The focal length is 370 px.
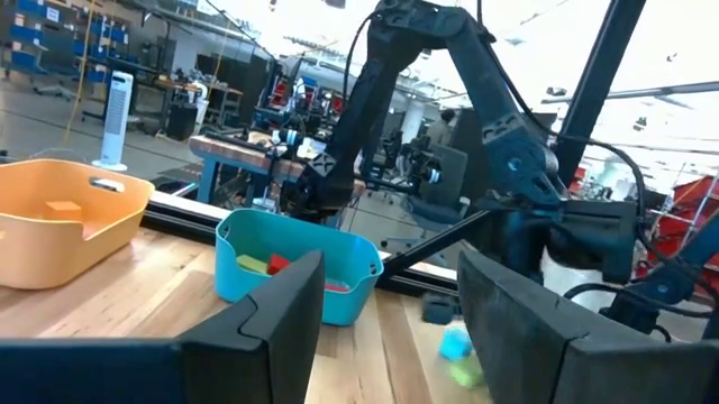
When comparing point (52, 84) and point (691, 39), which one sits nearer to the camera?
point (691, 39)

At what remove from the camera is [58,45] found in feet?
13.328

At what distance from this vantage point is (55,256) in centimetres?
34.2

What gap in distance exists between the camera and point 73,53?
4.123 m

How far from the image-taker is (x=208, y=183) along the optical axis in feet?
5.127

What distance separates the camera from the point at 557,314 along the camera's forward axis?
67 millimetres

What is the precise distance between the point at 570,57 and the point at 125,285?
4339 mm

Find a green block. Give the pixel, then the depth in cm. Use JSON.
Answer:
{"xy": [466, 370], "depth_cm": 42.2}

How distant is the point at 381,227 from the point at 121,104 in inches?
105.25

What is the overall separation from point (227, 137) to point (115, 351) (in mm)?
1816

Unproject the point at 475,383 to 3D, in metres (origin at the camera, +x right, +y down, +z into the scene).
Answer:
(0.129, 0.201, 0.408)

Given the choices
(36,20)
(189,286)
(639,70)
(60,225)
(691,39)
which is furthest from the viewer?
(36,20)

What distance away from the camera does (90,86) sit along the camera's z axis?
13.934ft

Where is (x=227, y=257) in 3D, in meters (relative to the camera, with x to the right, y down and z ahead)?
(-0.148, 0.058, 0.401)

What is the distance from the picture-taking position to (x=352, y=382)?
1.164ft

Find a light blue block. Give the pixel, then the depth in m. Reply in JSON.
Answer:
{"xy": [455, 342], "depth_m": 0.445}

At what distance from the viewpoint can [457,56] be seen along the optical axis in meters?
0.418

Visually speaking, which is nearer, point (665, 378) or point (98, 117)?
point (665, 378)

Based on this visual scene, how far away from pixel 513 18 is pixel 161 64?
4.056 meters
